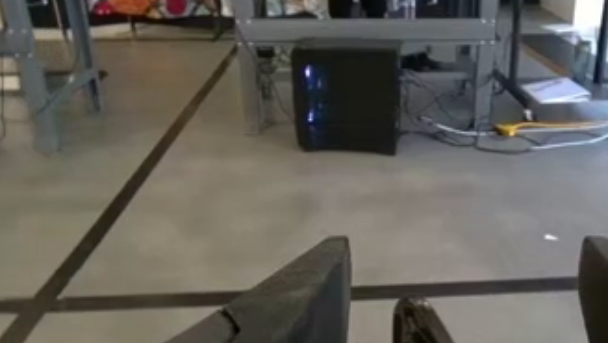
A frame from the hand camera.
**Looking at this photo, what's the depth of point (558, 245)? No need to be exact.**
2.0 m

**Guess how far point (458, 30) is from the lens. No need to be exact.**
2.8 m

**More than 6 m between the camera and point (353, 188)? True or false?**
false

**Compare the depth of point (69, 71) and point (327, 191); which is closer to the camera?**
point (327, 191)

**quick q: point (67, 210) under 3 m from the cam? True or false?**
true

